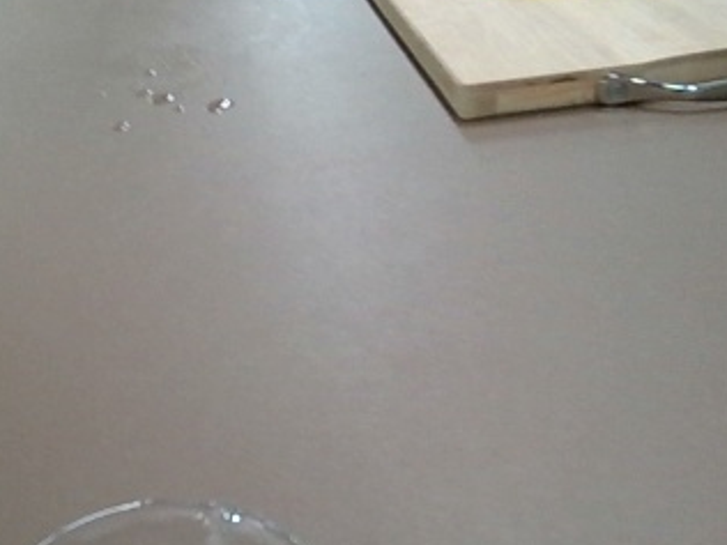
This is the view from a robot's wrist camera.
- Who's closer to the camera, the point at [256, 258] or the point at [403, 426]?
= point at [403, 426]
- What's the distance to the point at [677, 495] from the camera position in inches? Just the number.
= 8.3
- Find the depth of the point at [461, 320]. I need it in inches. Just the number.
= 10.8
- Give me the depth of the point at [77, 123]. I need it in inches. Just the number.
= 17.1
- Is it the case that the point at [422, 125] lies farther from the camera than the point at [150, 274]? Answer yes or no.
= Yes
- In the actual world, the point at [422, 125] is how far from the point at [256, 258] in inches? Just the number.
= 5.0
